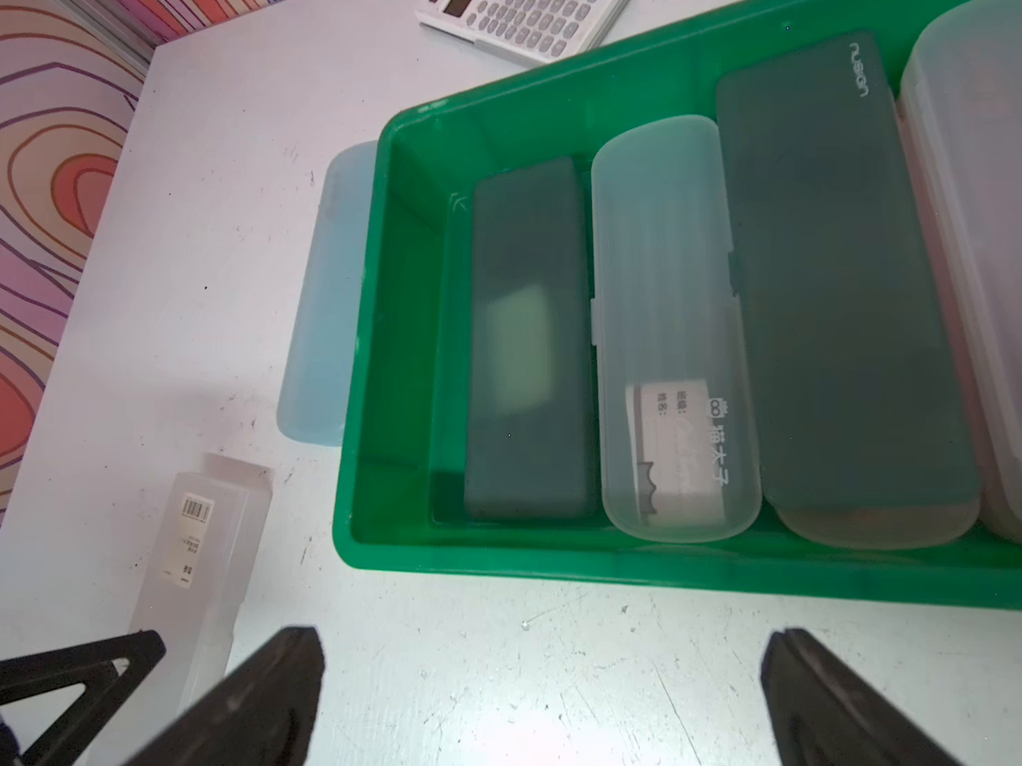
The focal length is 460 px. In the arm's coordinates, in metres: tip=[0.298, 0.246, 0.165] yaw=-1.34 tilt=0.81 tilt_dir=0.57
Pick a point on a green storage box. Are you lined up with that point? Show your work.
Green storage box: pixel (548, 114)
Where the gripper would land if it went straight down: (659, 589)
Offset right in the image ≈ -0.046 m
Offset up in the image ≈ 0.247 m
Image right, in the arm's axes = (cos(yaw), sin(yaw)) = (cos(-1.34), sin(-1.34)) = (0.229, -0.973)
Image up, in the arm's axes = (-sin(yaw), cos(yaw)) = (0.973, 0.229)
Move = offset right × image right + offset up × image up = -0.046 × (0.229, -0.973) + 0.247 × (0.973, 0.229) = (0.230, 0.101) m
Goal = tip + move = (0.298, 0.246) + (0.230, 0.101) = (0.528, 0.347) m
Length of the move = √(0.230² + 0.101²) = 0.251 m
Lined up (within 0.02 m)? 0.251 ≥ 0.02, so no
